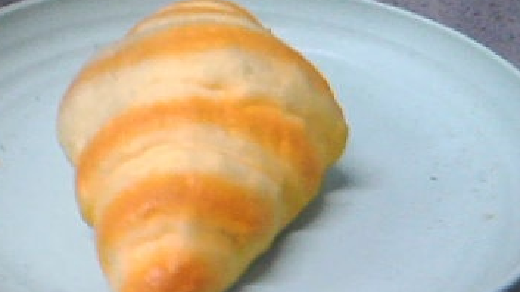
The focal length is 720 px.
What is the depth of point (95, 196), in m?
0.19
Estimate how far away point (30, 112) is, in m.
0.26
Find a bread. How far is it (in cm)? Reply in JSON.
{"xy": [204, 130], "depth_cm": 18.4}
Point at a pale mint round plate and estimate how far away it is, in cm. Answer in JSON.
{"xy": [448, 195], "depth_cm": 22.2}
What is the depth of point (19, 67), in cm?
27.0
